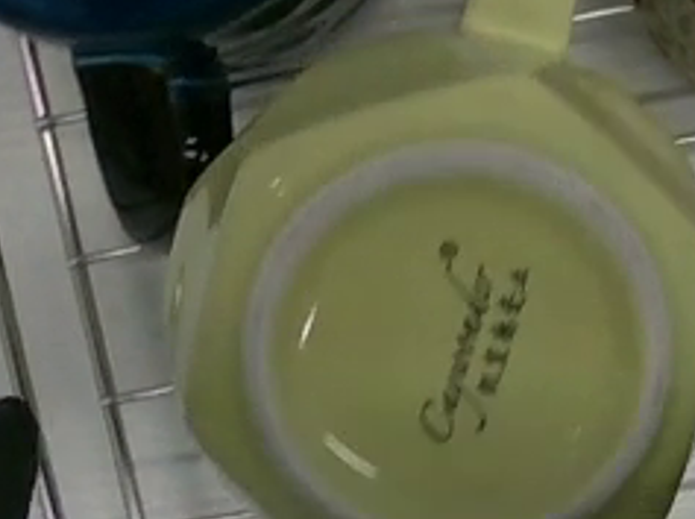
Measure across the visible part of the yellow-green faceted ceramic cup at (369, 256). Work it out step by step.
Real size ≈ 6.3 cm
Opposite edges: (172, 322), (679, 155)
Size in pixels = √((679 − 172)² + (322 − 155)²) = 534 px
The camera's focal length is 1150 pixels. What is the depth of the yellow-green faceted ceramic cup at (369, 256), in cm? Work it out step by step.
Depth = focal length × real size / size in pixels = 1150 × 6.3 / 534 = 13.6 cm
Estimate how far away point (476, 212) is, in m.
0.128
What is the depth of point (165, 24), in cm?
15.6
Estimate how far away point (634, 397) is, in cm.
13.2
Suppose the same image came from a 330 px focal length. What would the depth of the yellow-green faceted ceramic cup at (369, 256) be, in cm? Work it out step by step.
Depth = focal length × real size / size in pixels = 330 × 6.3 / 534 = 3.9 cm
